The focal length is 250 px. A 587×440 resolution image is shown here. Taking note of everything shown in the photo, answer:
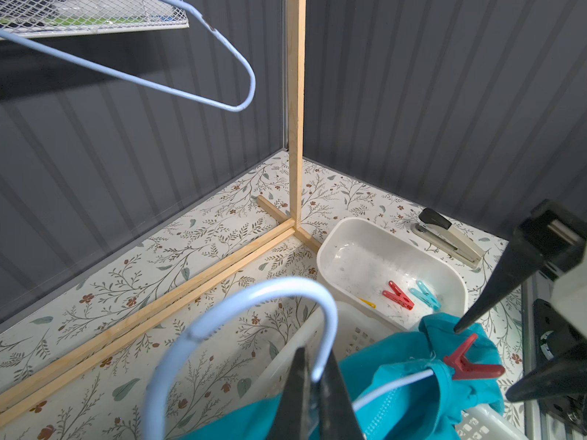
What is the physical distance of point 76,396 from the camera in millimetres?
350

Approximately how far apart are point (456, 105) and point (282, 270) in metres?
0.52

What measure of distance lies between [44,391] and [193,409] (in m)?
0.19

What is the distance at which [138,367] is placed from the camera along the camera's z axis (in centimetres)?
37.4

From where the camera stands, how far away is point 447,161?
60.9cm

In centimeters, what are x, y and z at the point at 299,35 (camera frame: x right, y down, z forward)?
(0.9, -22.9, 32.7)

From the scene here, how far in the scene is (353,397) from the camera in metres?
0.21

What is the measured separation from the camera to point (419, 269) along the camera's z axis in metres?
0.46

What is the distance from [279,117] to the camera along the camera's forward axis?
2.688 ft

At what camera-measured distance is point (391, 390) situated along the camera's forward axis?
17.7cm

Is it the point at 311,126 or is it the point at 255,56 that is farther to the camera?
the point at 311,126

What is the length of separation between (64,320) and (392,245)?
1.861ft

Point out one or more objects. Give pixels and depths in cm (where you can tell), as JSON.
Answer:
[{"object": "light blue wire hanger", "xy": [266, 290]}, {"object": "small white bin", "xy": [360, 228], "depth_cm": 48.6}, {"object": "stapler", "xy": [448, 237], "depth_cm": 51.4}]

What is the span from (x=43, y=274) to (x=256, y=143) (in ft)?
1.80

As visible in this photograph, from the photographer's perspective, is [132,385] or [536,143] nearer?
[132,385]

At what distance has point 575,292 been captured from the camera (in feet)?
0.27

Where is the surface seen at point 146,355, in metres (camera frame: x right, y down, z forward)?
(-0.216, 0.188, 0.386)
